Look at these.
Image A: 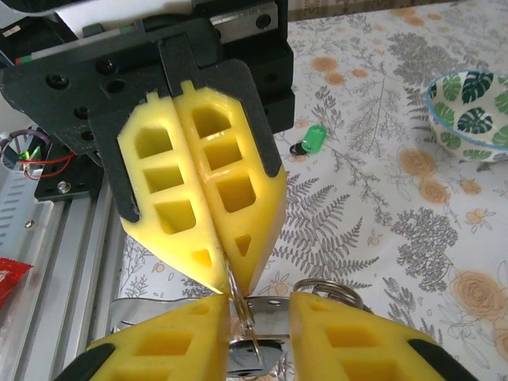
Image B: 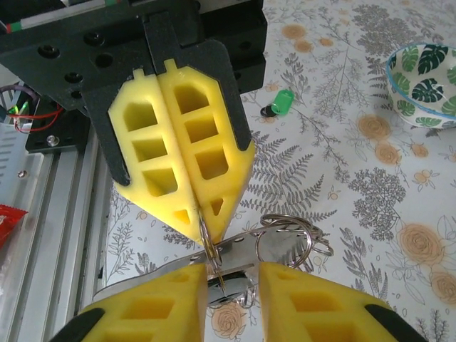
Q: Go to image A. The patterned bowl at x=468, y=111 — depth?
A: 36.3 cm
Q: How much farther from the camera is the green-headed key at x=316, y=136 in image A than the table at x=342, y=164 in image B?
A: 5.1 cm
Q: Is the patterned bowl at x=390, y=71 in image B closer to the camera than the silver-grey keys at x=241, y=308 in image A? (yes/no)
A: no
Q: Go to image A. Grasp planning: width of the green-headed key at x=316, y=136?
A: 2.4 cm
